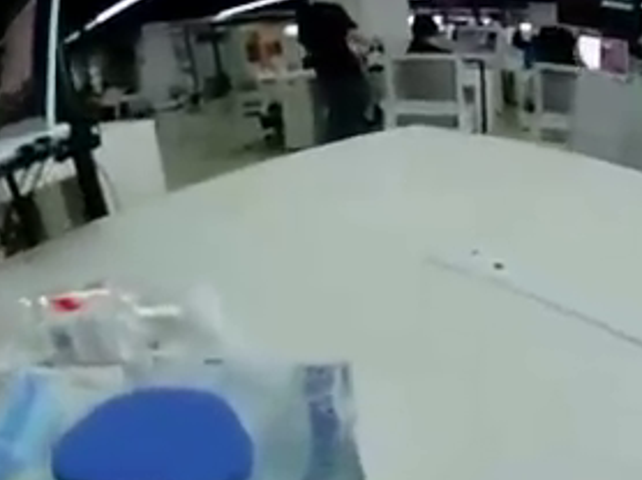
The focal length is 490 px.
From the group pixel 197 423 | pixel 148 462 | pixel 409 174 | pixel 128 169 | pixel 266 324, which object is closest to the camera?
pixel 148 462

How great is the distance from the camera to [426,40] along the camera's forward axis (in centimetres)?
274.7

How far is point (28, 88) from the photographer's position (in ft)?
1.932

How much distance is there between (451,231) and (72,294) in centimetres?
35.5

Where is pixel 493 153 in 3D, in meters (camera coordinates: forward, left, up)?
(0.816, -0.303, 0.164)

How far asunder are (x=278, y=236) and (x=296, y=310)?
0.158 meters

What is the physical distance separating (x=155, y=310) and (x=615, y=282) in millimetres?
376

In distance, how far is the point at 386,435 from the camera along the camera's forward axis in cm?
23.3

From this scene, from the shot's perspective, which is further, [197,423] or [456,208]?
[456,208]

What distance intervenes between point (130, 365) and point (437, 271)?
255 millimetres

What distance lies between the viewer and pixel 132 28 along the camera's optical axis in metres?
5.061

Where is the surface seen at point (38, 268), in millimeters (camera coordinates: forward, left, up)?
(511, 335, -20)

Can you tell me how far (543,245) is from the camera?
444mm

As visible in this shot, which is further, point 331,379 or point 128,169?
point 128,169

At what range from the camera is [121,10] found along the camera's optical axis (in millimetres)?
4949

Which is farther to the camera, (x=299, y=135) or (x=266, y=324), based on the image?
(x=299, y=135)

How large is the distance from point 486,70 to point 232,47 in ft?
10.588

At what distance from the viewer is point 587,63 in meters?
2.666

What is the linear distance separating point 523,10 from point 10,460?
5.061m

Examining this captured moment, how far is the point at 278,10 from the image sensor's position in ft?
17.965

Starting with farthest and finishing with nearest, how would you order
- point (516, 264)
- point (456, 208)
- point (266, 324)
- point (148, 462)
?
point (456, 208) → point (516, 264) → point (266, 324) → point (148, 462)

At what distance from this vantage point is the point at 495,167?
28.44 inches

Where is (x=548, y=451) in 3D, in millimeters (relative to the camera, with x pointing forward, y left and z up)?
(211, -120, -99)
